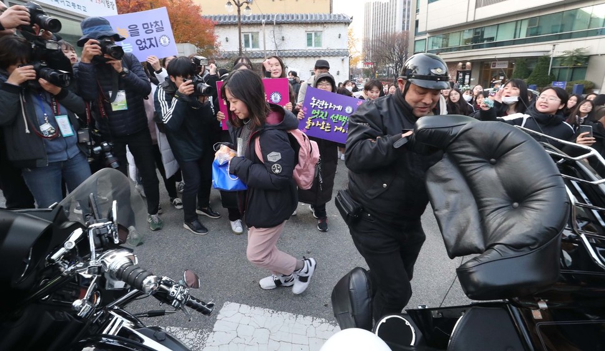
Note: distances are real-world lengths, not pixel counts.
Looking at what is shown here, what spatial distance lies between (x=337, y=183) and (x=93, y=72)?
13.0 ft

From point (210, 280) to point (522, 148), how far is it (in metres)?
2.80

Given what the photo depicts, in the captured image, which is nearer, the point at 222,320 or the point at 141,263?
the point at 222,320

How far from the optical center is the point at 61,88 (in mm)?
2904

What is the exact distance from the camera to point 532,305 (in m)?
1.20

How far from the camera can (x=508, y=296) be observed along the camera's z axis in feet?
3.34

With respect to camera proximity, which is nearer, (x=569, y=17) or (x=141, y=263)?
(x=141, y=263)

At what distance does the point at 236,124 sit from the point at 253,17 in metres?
31.3

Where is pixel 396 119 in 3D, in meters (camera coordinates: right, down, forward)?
(0.59, -0.35, 2.07)

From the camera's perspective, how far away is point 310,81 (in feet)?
20.0

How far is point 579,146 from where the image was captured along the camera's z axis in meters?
1.35

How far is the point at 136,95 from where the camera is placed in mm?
3721

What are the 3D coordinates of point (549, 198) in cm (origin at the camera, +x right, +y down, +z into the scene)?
(76, 7, 101)

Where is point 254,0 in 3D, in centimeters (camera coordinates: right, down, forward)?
(-485, -1751, 3312)

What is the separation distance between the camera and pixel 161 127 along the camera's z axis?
13.0 feet

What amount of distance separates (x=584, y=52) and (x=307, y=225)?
30548mm

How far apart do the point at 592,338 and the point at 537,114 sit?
3.59m

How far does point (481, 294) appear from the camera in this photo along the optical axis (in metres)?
1.03

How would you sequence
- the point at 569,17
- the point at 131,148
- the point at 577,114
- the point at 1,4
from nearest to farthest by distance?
the point at 1,4 < the point at 131,148 < the point at 577,114 < the point at 569,17

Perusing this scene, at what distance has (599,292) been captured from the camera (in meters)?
1.15

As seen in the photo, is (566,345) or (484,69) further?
(484,69)

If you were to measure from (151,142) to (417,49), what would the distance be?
4863 centimetres

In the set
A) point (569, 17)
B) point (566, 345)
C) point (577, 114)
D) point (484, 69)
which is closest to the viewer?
point (566, 345)
